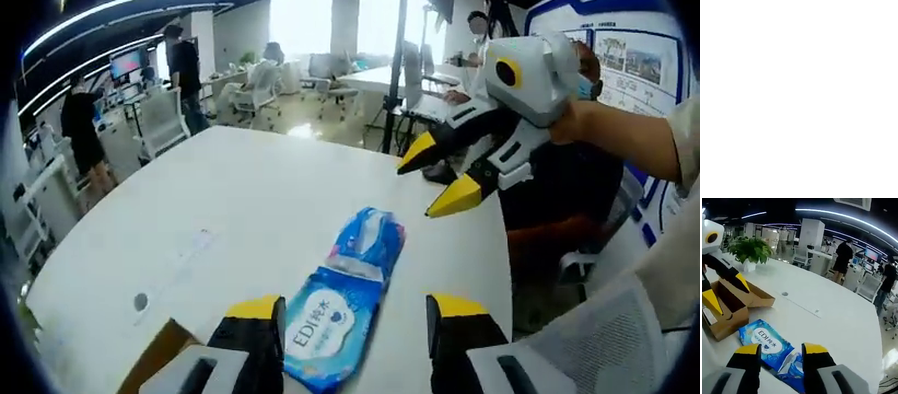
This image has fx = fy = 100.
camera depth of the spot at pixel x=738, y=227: 178.7 inches
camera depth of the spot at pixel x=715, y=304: 4.5 inches
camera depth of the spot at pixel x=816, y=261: 117.3 inches
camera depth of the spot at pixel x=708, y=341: 8.6 inches
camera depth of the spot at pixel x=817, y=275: 41.0 inches
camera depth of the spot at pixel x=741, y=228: 186.1 inches
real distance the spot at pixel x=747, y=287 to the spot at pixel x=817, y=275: 36.1 inches
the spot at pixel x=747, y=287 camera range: 7.7 inches
